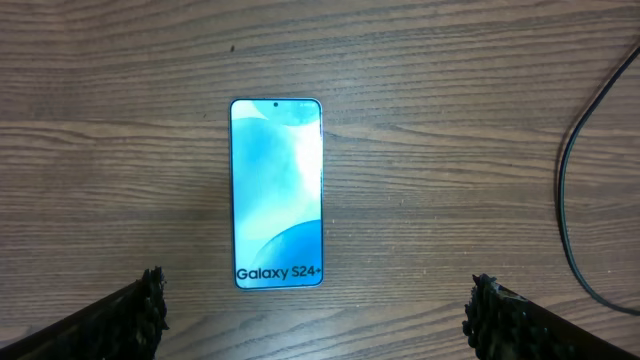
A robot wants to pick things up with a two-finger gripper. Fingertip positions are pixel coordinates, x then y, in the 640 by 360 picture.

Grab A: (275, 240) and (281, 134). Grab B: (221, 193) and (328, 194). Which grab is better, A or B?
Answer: B

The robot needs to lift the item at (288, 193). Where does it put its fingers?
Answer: [[221, 194], [328, 193]]

